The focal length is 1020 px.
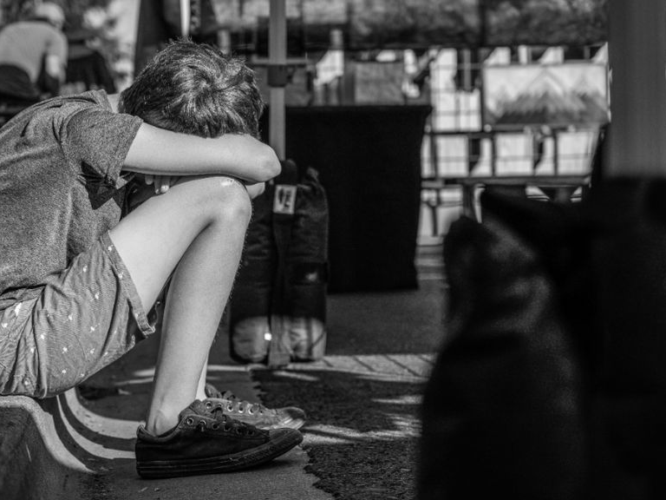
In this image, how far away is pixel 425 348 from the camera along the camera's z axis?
14.2 ft

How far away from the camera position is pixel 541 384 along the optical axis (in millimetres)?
1293

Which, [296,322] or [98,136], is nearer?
[98,136]

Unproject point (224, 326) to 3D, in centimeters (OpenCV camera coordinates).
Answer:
(-52, 37, 488)

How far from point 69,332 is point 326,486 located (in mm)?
728

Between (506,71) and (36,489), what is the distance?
6.98 m

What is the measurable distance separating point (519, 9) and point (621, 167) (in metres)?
5.04

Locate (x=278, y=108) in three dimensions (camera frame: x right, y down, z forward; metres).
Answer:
(-0.24, -0.63, 4.51)

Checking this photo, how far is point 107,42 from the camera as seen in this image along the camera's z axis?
24.5 meters

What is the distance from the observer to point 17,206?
247 cm

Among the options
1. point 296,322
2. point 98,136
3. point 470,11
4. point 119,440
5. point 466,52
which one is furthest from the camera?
point 466,52

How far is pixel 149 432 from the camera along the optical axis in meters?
2.57

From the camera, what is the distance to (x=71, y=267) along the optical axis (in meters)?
2.51

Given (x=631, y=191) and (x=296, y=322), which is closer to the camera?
(x=631, y=191)

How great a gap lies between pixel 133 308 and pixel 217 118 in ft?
1.72

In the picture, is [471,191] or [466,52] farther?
[466,52]

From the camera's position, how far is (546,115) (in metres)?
8.24

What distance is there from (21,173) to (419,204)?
3.30 m

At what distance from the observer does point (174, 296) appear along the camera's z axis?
2.56m

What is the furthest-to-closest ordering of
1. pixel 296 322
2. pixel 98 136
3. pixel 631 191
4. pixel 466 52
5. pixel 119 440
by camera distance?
pixel 466 52, pixel 296 322, pixel 119 440, pixel 98 136, pixel 631 191

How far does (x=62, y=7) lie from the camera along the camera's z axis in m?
22.2

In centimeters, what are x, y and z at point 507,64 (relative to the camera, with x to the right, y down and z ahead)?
(146, -155, 861)

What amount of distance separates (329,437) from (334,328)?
186cm
